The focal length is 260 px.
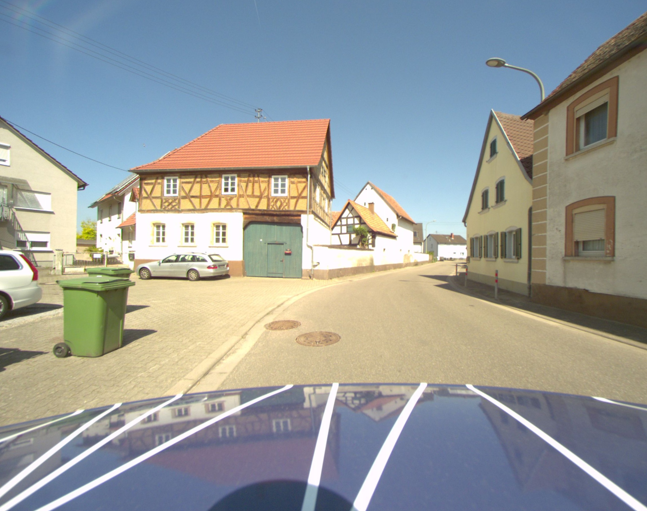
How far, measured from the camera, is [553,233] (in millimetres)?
7189

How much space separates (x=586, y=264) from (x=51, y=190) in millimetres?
28760

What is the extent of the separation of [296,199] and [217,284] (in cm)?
624

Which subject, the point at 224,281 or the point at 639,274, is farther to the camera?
the point at 224,281

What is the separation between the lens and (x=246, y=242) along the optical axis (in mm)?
15910

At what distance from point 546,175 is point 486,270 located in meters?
7.12

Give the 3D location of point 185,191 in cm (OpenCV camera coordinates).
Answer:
(-839, -391, 1626)

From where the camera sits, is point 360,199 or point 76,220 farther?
point 360,199

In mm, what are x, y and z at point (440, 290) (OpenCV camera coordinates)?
(5427, 1606, 11803)

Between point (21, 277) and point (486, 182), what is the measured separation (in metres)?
17.5

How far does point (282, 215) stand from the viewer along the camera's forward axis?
1523cm

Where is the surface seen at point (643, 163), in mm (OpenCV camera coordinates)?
(6649, -1904, 5070)

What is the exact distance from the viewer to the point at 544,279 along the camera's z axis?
747 cm

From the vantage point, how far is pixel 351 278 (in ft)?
55.5

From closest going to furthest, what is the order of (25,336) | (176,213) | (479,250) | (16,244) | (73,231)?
(25,336)
(479,250)
(176,213)
(16,244)
(73,231)

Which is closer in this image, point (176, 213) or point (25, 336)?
point (25, 336)

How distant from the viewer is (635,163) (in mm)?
5225

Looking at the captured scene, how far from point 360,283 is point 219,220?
30.1 feet

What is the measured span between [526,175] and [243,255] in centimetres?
1434

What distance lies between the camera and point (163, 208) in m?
16.5

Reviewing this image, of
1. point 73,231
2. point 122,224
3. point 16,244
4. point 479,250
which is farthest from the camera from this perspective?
point 122,224

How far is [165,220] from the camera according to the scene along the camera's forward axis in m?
16.5

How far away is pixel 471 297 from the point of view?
10051 mm
